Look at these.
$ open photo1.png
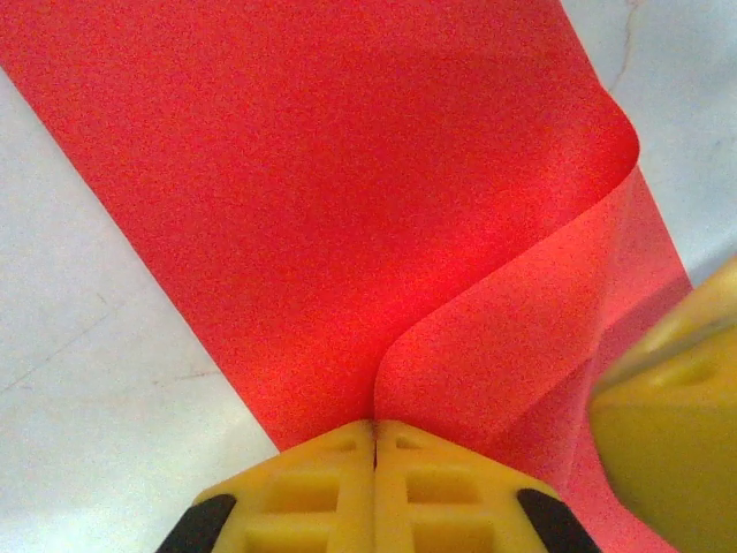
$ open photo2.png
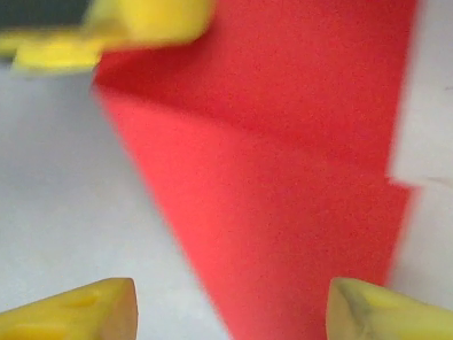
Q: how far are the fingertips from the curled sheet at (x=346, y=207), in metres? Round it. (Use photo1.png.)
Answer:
0.05
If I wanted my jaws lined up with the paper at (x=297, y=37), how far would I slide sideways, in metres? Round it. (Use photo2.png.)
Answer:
right: 0.02
